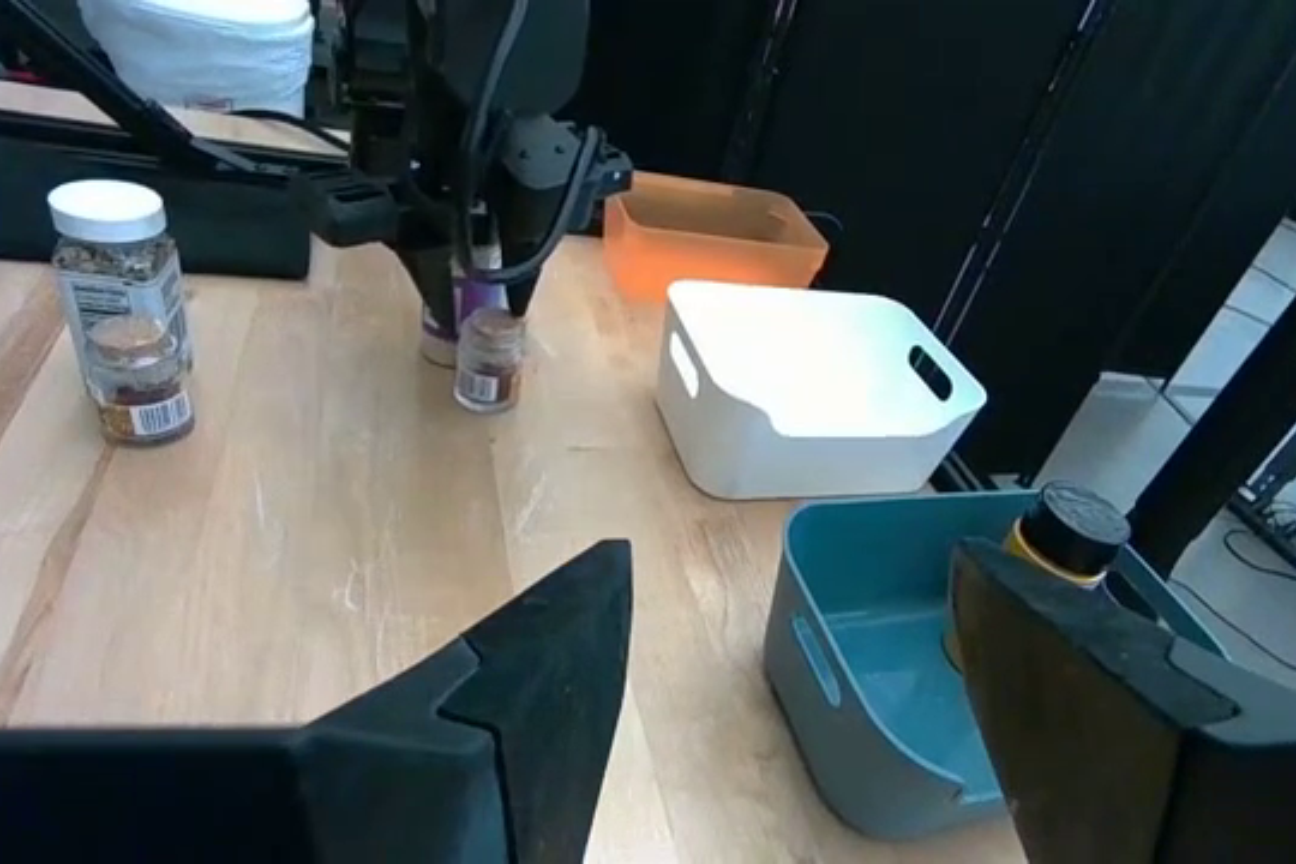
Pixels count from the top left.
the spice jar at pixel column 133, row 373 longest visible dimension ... 6 cm.
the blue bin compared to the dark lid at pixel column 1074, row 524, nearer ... The dark lid.
